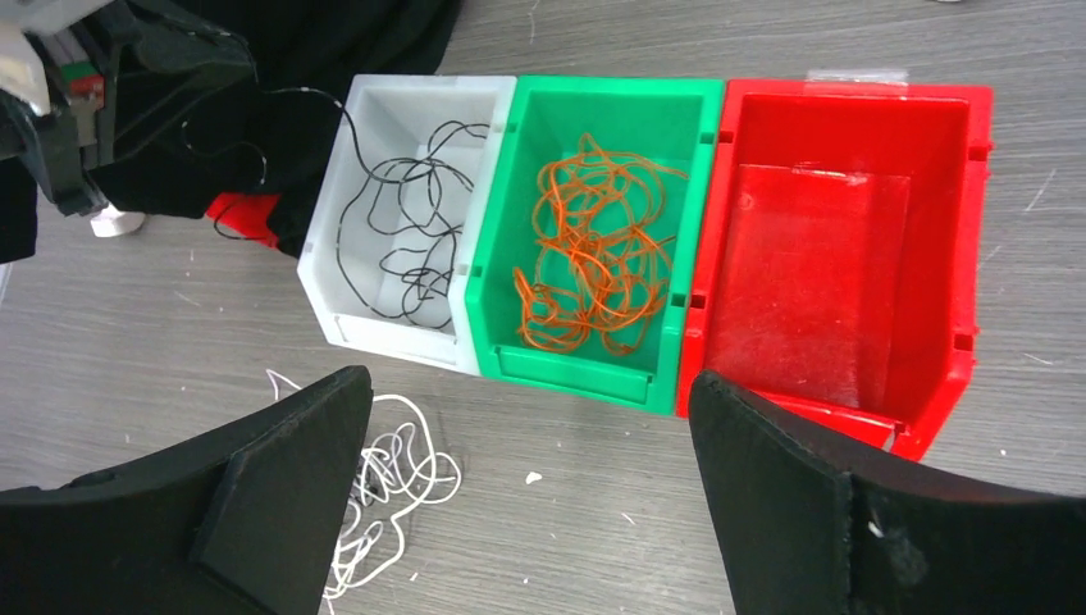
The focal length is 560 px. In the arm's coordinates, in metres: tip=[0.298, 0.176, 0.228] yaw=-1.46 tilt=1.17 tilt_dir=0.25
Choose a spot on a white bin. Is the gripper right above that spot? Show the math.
White bin: pixel (397, 105)
Spot straight below the gripper: (637, 430)
Offset right in the image ~ -0.143 m
Offset up in the image ~ 0.218 m
Image right, in the arm's axes = (cos(yaw), sin(yaw)) = (cos(-1.46), sin(-1.46)) = (0.111, -0.994)
Image up, in the arm's axes = (-sin(yaw), cos(yaw)) = (0.994, 0.111)
Move = offset right * image right + offset up * image up = -0.143 * (0.111, -0.994) + 0.218 * (0.994, 0.111) = (0.201, 0.166) m
New position = tip + move = (0.298, 0.176) + (0.201, 0.166) = (0.499, 0.342) m
Distance to move = sqrt(0.201**2 + 0.166**2) = 0.261 m
Lined up (within 0.02 m)? 0.261 >= 0.02, so no
